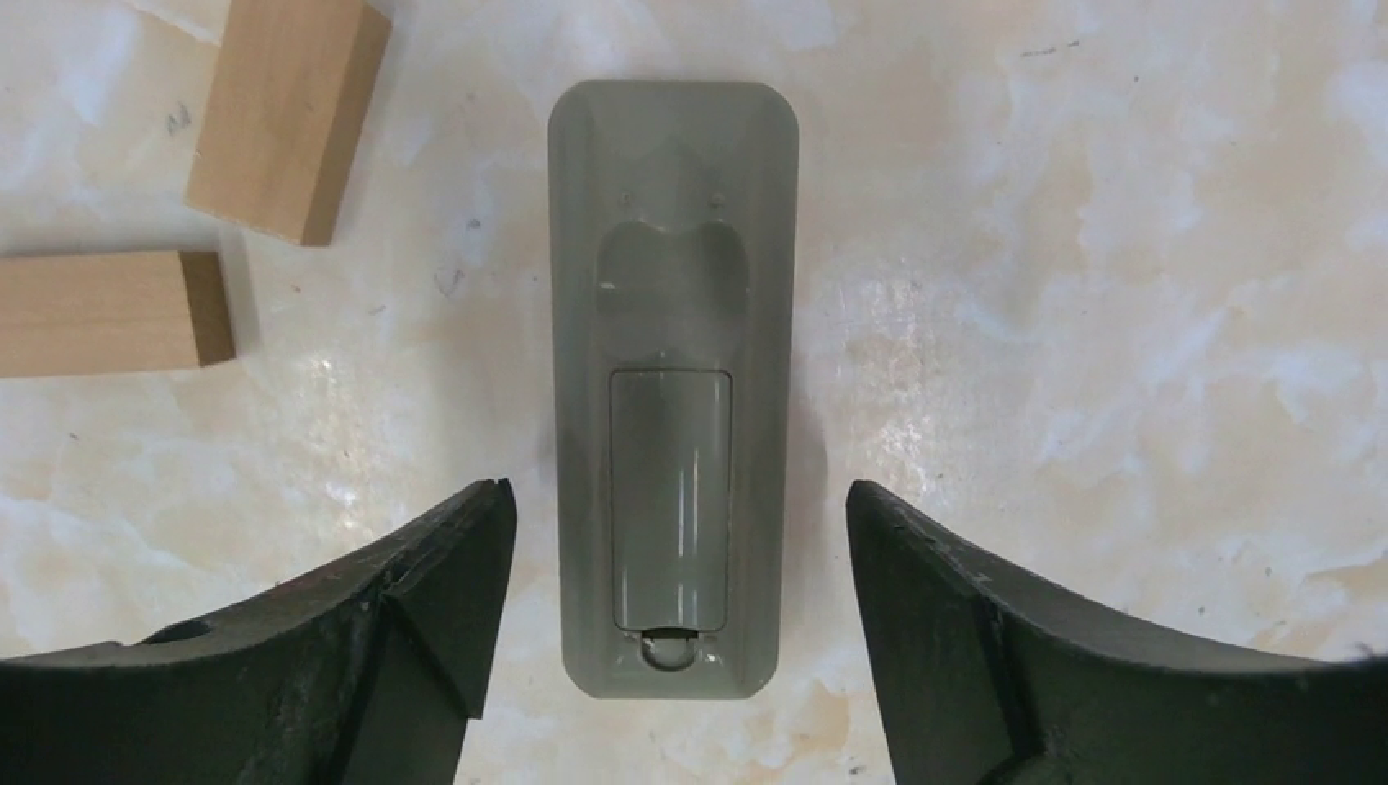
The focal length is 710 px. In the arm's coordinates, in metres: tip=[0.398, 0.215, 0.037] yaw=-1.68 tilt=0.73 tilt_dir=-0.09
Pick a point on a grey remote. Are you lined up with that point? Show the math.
Grey remote: at (673, 385)
Where the gripper would land, going straight down: (675, 494)
Gap right in the picture ≈ -0.001 m
Gap up in the picture ≈ 0.024 m
Picture right, in the arm's axes = (cos(yaw), sin(yaw)) = (cos(-1.68), sin(-1.68)) = (-0.109, -0.994)
Picture up, in the arm's axes = (-sin(yaw), cos(yaw)) = (0.994, -0.109)
Move = gap right × picture right + gap up × picture up = -0.001 × (-0.109, -0.994) + 0.024 × (0.994, -0.109) = (0.024, -0.002) m
Goal = tip + move = (0.398, 0.215) + (0.024, -0.002) = (0.422, 0.213) m
Length of the move = √(0.024² + (-0.002)²) = 0.024 m
Lined up (within 0.02 m)? 0.024 ≥ 0.02, so no
